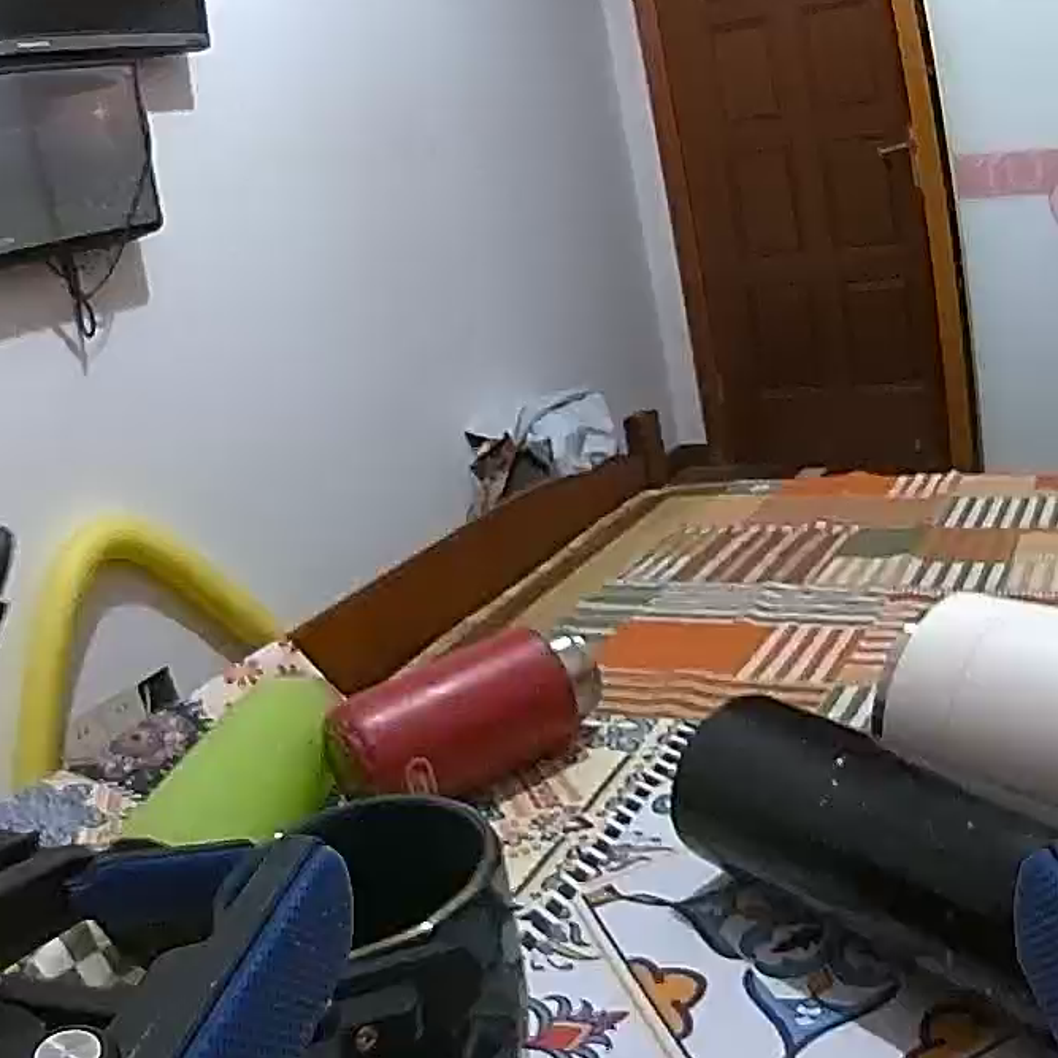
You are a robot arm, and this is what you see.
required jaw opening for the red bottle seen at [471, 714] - 6cm
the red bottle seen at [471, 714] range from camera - 42cm
